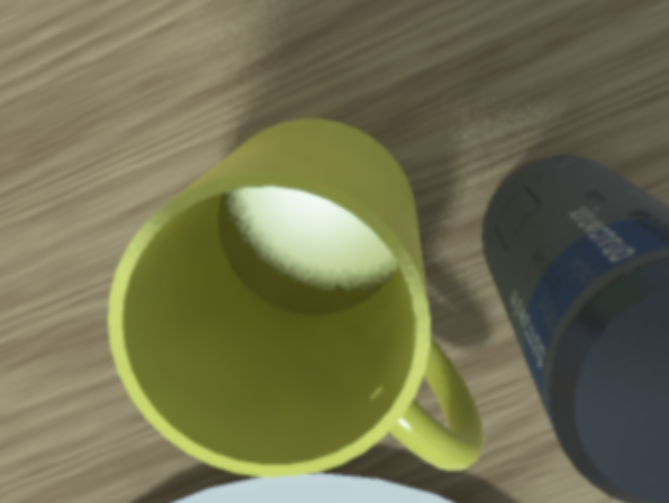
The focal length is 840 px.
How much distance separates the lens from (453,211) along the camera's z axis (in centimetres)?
28.3

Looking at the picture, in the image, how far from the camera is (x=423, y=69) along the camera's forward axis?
272mm

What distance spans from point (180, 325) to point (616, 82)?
157 millimetres

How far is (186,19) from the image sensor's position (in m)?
0.273

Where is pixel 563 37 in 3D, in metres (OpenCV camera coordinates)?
(0.073, -0.068, 0.266)

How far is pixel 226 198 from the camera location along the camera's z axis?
28.3 cm

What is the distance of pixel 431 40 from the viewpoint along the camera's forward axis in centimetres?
26.9

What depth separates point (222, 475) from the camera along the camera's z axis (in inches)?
12.35

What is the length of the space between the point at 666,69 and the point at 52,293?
0.722ft

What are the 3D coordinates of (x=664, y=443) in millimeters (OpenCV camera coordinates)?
(62, 36, 155)

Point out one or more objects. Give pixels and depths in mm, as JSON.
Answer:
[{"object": "mug", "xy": [289, 312], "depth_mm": 291}, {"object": "can", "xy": [652, 338], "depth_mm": 150}]

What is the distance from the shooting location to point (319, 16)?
27.0cm

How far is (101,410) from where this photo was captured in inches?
12.21
